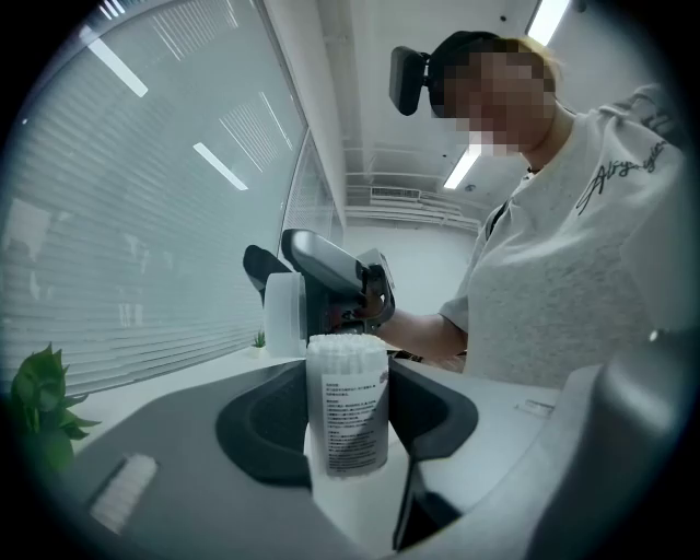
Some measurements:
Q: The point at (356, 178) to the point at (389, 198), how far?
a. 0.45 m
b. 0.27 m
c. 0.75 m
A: c
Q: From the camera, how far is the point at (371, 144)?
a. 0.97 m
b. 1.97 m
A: b
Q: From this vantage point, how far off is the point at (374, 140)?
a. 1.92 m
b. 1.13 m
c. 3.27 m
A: a
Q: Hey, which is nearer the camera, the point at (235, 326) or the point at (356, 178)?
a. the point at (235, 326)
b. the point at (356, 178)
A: a
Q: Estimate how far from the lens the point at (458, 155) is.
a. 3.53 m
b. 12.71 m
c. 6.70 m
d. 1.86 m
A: d
